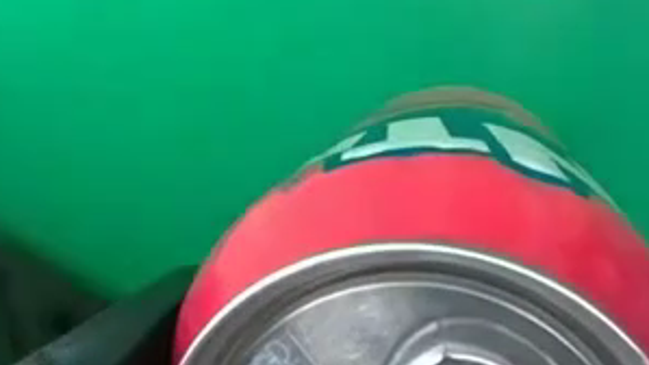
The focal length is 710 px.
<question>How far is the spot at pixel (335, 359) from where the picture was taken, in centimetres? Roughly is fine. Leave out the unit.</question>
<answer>7</answer>
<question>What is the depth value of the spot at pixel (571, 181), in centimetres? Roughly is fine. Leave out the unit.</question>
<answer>8</answer>
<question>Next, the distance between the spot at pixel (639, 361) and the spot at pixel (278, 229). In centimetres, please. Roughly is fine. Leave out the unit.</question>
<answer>4</answer>
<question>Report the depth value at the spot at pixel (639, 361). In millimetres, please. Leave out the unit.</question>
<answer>65</answer>
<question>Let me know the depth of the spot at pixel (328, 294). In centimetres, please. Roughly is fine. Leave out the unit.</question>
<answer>7</answer>
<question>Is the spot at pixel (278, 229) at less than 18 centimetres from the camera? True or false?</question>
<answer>true</answer>
